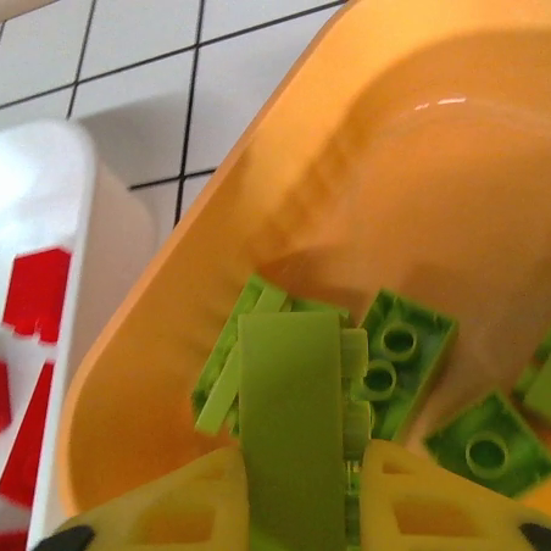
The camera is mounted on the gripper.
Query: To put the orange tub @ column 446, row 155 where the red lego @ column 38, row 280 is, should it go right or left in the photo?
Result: Left
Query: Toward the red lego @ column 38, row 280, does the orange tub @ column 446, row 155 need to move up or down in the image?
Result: Down
